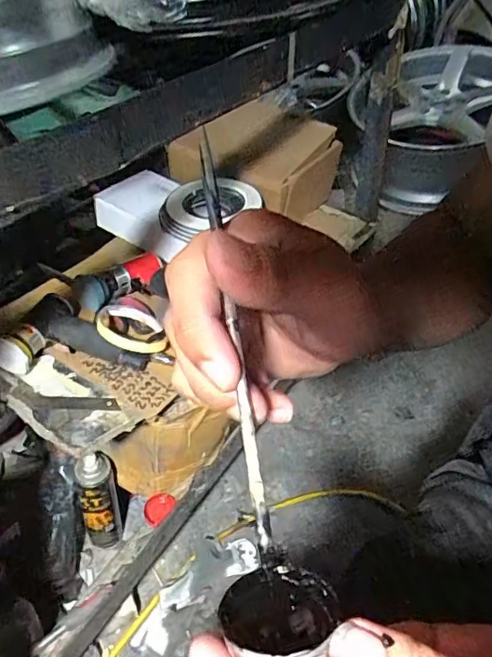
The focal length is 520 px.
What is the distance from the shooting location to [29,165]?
342mm

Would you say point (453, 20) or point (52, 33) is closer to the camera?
point (52, 33)

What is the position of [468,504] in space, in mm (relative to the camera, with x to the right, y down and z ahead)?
(166, 132, 388)

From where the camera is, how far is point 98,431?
21.57 inches

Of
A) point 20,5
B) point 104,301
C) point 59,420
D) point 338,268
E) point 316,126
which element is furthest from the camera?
point 316,126

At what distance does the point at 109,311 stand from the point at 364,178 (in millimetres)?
596

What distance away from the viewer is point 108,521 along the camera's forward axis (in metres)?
0.747

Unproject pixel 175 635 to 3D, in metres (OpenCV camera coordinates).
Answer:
(-0.096, 0.414, 0.687)

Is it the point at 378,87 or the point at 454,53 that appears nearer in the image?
the point at 378,87

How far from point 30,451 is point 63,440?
449 mm

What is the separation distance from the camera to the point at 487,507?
37.8cm

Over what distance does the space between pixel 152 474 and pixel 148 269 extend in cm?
28.3

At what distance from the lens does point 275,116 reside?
0.851 meters

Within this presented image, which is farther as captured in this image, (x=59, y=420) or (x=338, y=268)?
(x=59, y=420)

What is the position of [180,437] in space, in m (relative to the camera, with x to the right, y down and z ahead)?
(-0.087, 0.145, 0.681)

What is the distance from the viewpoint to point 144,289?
0.679 metres

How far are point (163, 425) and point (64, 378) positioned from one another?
0.134 m

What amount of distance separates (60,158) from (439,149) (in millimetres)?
1321

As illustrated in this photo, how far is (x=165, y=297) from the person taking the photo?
0.679 m

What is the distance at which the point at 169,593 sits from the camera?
2.325 feet

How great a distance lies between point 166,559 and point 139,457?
0.657ft

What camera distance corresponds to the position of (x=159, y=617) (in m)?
0.702

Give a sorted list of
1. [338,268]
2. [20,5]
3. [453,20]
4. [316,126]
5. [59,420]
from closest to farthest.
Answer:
[338,268] < [20,5] < [59,420] < [316,126] < [453,20]
